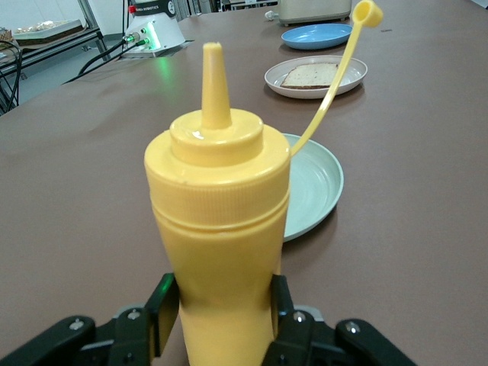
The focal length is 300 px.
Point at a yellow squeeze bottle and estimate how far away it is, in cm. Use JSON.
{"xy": [217, 229], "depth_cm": 10.1}
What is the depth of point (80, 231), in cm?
34.3
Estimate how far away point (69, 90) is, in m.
0.798
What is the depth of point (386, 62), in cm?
64.2
